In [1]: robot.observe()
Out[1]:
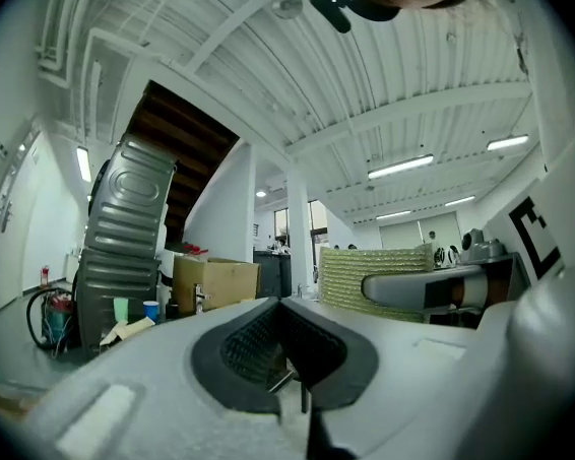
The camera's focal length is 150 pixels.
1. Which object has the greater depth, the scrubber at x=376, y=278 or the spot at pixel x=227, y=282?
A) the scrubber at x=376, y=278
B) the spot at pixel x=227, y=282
B) the spot at pixel x=227, y=282
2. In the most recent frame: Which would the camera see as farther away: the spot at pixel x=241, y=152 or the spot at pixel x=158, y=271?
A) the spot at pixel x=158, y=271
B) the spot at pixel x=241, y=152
B) the spot at pixel x=241, y=152
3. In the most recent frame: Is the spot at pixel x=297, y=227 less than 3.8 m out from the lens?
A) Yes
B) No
A) Yes
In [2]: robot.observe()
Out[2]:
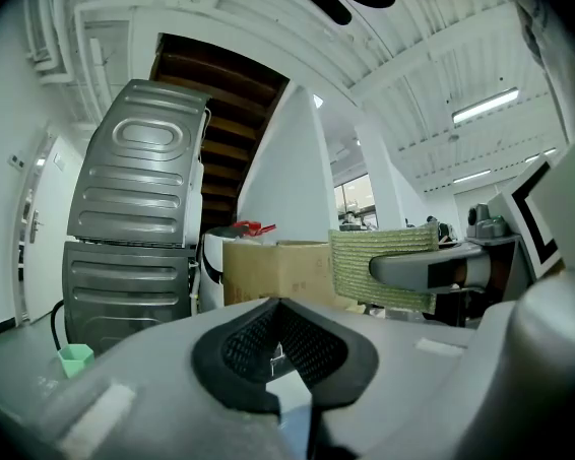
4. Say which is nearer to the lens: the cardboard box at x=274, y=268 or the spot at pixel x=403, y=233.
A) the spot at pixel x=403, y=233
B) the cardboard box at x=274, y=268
A) the spot at pixel x=403, y=233
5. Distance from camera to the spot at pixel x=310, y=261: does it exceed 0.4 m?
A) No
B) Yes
B) Yes
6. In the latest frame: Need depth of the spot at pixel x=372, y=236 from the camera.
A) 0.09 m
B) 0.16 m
B) 0.16 m
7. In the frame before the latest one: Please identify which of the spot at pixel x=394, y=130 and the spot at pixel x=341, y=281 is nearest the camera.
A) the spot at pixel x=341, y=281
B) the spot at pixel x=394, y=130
A) the spot at pixel x=341, y=281
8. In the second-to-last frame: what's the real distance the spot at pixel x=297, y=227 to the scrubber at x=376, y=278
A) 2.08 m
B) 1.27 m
A) 2.08 m
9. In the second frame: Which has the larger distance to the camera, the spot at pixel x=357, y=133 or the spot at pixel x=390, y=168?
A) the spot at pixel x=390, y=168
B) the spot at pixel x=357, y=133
B) the spot at pixel x=357, y=133
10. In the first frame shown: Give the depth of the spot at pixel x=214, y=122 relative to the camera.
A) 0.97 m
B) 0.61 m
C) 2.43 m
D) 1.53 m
D) 1.53 m
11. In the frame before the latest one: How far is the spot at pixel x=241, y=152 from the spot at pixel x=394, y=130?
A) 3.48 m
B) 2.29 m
B) 2.29 m
